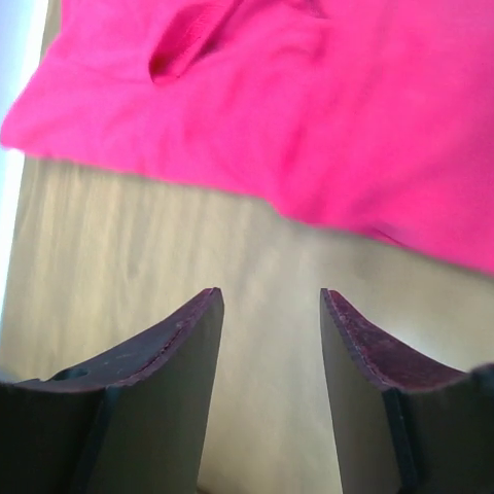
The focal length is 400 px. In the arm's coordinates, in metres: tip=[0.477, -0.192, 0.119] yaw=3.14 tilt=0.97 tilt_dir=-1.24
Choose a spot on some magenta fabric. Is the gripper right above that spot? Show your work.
Magenta fabric: pixel (439, 129)
Where the gripper would land: (347, 280)
Error right in the image: about 0.053 m
Error up in the image: about 0.078 m
Image right, in the arm's axes = (cos(yaw), sin(yaw)) = (cos(3.14), sin(3.14)) = (-1.000, 0.002)
Image up, in the arm's axes = (-sin(yaw), cos(yaw)) = (-0.002, -1.000)
Move = error right * image right + error up * image up = 0.053 * (-1.000, 0.002) + 0.078 * (-0.002, -1.000) = (-0.053, -0.078) m
Target = tip + move = (0.477, -0.192) + (-0.053, -0.078) = (0.424, -0.270) m
Length of the move = sqrt((-0.053)^2 + (-0.078)^2) = 0.094 m
Lined up (within 0.02 m)? 0.094 >= 0.02, so no
